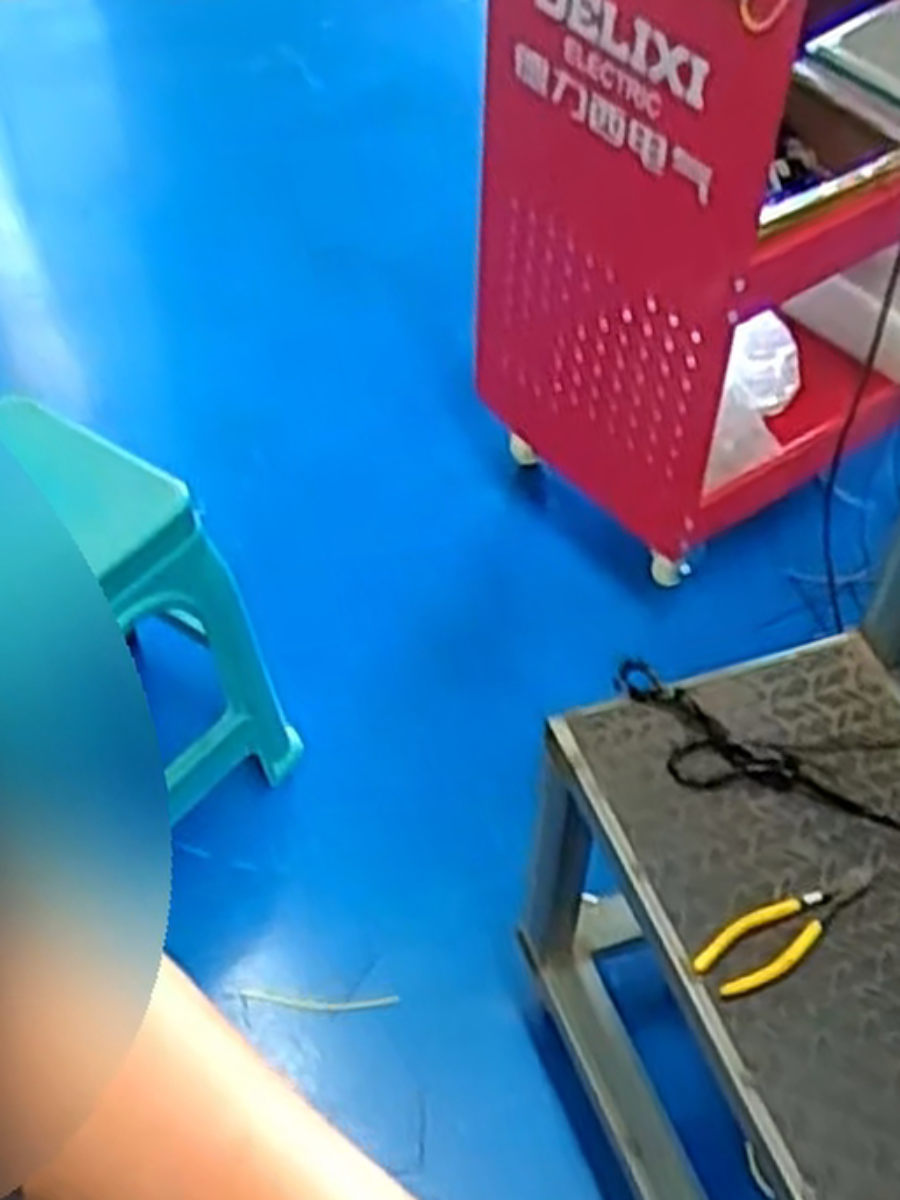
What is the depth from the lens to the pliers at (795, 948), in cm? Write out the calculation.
Edges: (704, 979), (861, 874)
Real span across the line of sight: about 14.3 cm
Apparent span = sqrt((861 - 704)^2 + (979 - 874)^2) = 189 px
Focal length: about 1370 px
Depth = focal length * real span / apparent span = 1370 * 14.3 / 189 = 103.7 cm
